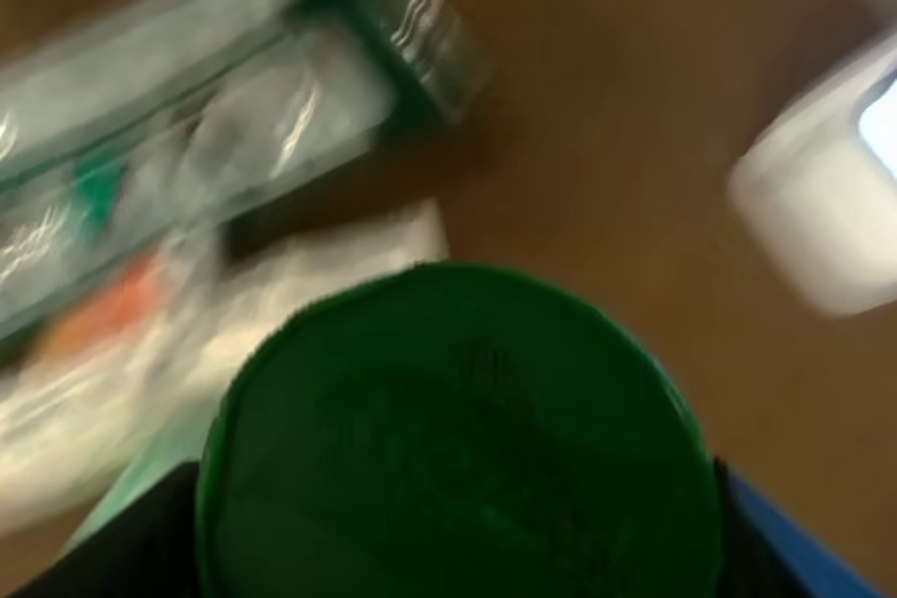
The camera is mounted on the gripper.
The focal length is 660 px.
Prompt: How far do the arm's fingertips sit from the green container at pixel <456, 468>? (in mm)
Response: 18 millimeters

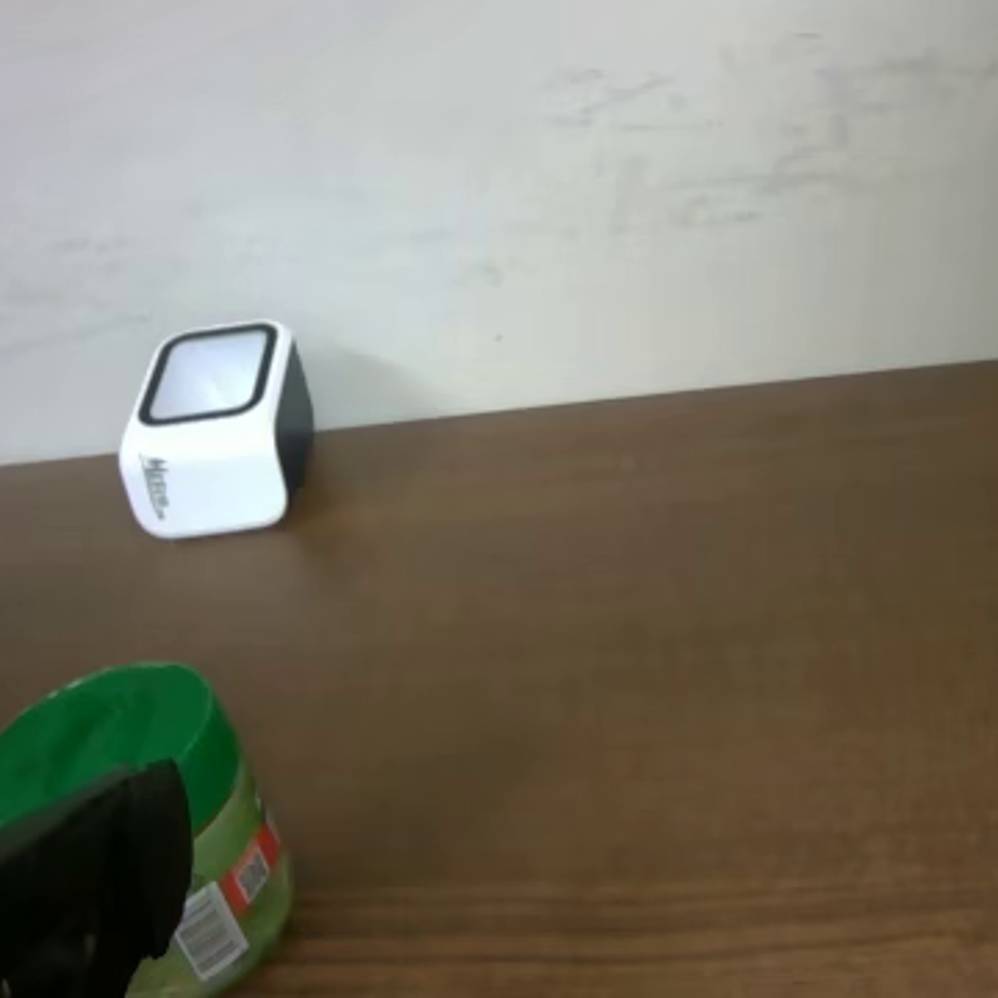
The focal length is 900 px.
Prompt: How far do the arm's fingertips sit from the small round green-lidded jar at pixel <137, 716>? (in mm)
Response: 213 millimeters

